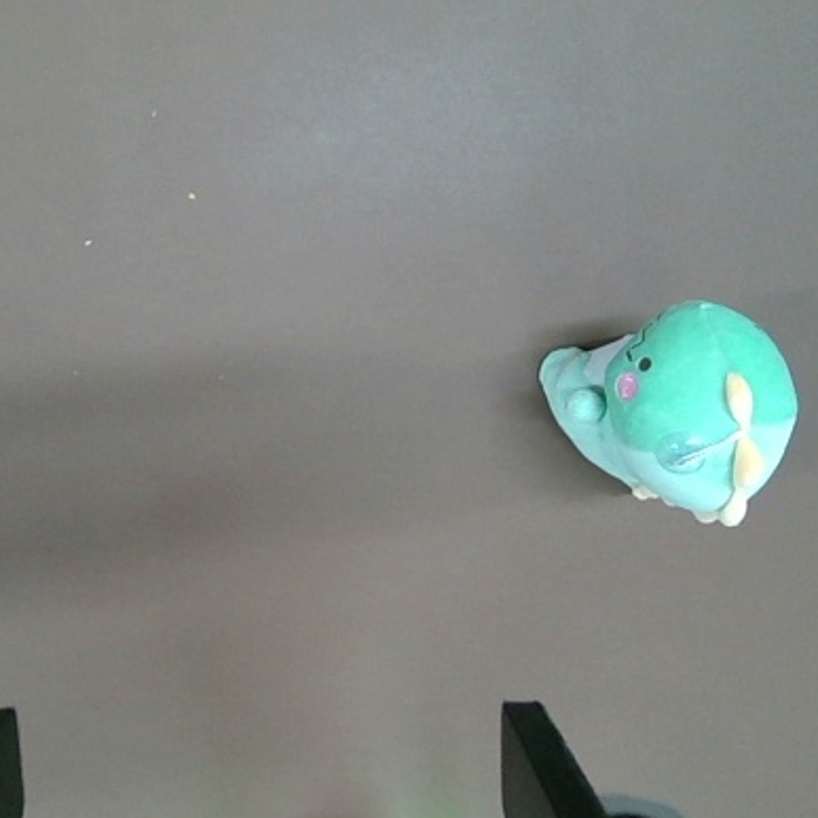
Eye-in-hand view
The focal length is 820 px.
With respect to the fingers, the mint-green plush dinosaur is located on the right.
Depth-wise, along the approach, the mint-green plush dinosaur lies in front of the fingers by 29.8 cm.
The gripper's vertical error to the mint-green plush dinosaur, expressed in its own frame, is 3.3 cm up.
